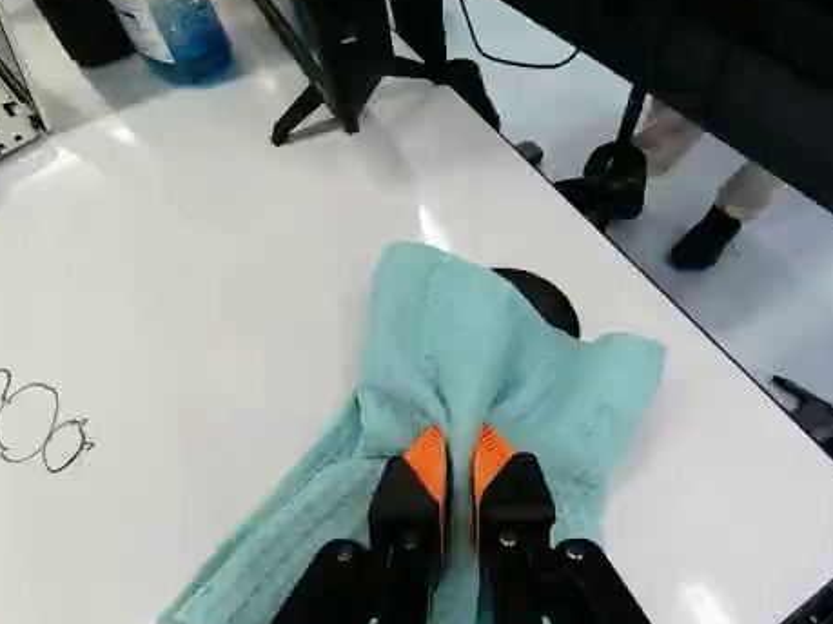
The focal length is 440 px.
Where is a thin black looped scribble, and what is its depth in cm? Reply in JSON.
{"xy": [58, 423], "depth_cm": 23.6}
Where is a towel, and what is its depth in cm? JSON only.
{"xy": [570, 405], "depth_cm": 20.8}
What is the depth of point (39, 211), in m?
0.317
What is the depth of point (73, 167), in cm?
34.0
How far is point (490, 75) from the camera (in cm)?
167.7
